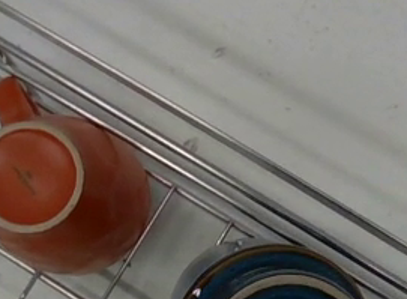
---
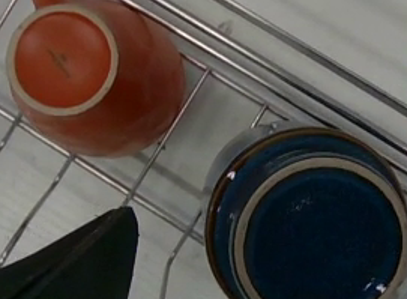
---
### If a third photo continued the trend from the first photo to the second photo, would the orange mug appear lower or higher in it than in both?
higher

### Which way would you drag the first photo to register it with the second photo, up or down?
up

